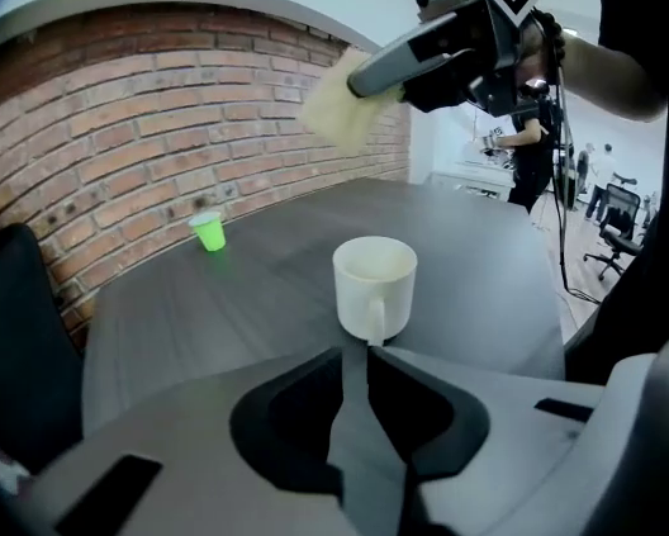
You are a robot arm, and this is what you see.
(1) I'd like the distance from the camera to the scrubber @ [335, 104]. Answer in a sentence.
Solution: That's 13.9 centimetres.
(2) I'd like the distance from the camera to the spot at pixel [266, 166]. Answer in a sentence.
Solution: That's 67.5 centimetres.
(3) I'd like the distance from the camera to the spot at pixel [185, 269]. Answer in a sentence.
Solution: That's 41.0 centimetres.
